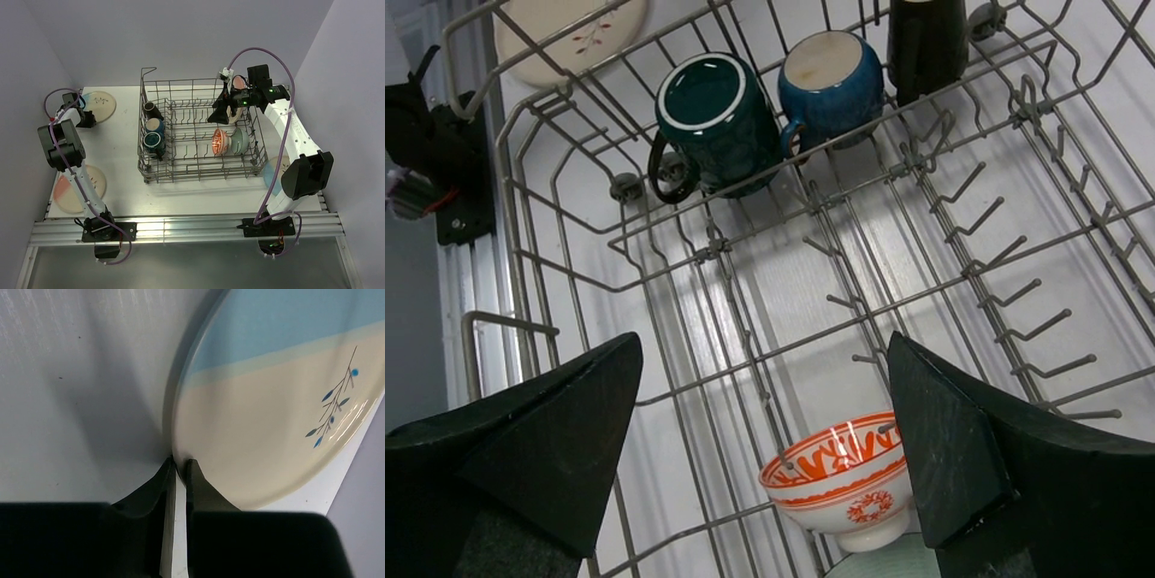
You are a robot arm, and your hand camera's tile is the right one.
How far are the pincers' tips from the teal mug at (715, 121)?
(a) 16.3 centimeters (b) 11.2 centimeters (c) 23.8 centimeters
c
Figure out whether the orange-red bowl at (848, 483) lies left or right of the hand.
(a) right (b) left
a
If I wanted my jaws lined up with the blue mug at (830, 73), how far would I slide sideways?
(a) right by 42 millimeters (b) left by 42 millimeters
a
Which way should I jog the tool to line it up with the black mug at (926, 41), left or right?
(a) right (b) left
a
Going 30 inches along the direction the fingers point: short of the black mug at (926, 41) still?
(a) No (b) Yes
a
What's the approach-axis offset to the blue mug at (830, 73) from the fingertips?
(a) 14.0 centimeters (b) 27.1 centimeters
b
